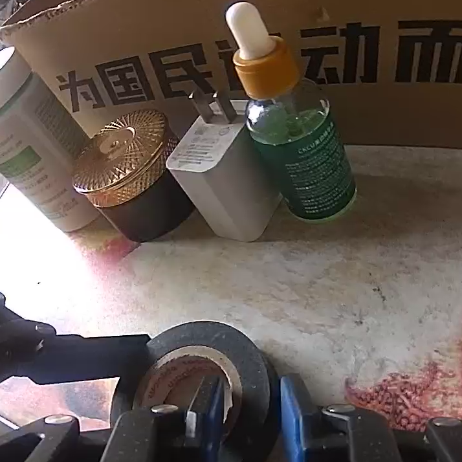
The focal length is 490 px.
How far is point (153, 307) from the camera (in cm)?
22.6
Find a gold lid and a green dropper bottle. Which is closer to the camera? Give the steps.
Gold lid: at (121, 163), depth: about 22.4 cm
Green dropper bottle: at (290, 121), depth: about 17.3 cm
Comparison: 17.3 < 22.4
Answer: green dropper bottle
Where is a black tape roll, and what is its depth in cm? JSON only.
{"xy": [186, 352], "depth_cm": 16.7}
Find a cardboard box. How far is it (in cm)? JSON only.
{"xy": [452, 11], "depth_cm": 14.3}
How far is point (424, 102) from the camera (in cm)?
18.9
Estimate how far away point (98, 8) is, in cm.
19.9
